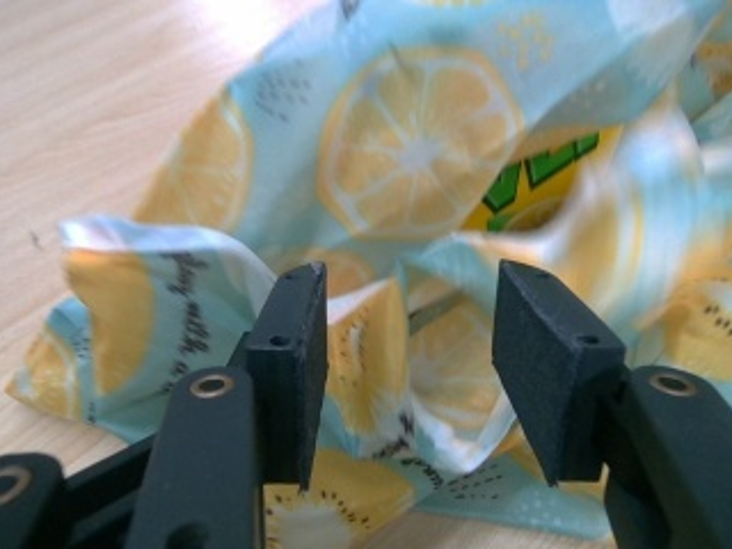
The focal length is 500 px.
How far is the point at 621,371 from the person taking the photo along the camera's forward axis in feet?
0.228

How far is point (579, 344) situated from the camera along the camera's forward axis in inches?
2.74

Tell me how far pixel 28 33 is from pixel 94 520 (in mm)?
421

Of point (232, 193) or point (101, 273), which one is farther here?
point (232, 193)

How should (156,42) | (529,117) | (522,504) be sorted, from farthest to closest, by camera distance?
(156,42) → (522,504) → (529,117)

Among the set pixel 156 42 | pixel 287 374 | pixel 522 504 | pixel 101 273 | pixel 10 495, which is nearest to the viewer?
pixel 10 495

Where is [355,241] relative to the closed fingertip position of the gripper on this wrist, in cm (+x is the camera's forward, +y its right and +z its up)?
(2.1, -1.1, 1.6)

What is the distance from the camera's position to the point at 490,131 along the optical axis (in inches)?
4.96

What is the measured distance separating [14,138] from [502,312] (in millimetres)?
315

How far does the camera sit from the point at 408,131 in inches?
4.97

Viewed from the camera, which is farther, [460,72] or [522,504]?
[522,504]

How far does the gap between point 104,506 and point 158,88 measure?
29.3 centimetres

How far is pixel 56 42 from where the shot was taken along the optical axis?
347mm

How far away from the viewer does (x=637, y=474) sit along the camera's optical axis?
0.201 feet

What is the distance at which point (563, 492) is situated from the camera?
0.484ft

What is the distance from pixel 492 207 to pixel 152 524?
0.148 m

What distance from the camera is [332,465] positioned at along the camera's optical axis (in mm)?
140

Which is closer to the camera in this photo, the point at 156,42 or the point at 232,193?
the point at 232,193

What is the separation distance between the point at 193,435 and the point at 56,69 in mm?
361

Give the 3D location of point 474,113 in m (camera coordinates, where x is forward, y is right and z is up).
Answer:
(0.125, 0.027, 0.041)

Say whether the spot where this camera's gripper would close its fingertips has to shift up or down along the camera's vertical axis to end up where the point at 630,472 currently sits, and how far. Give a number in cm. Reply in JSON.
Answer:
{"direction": "down", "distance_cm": 1.8}

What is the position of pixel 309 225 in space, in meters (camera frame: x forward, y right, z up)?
(0.132, -0.015, 0.013)

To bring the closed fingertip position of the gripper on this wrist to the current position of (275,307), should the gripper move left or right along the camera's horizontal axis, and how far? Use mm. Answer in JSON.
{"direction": "left", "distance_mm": 24}

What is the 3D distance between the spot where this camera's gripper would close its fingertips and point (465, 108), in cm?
5.3

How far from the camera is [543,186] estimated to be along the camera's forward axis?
17.0cm

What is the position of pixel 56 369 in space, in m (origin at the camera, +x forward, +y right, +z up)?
(0.169, -0.107, -0.033)

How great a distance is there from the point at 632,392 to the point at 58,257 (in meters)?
0.247
